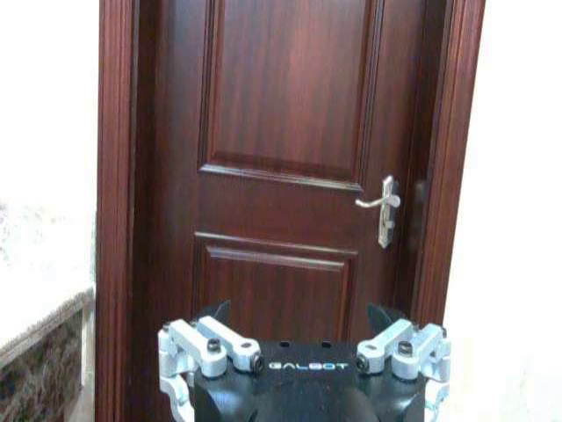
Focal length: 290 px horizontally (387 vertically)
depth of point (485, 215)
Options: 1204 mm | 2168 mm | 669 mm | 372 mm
669 mm

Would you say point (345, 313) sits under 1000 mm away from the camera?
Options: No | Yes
Yes

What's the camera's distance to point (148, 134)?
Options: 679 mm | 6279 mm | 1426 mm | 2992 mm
679 mm

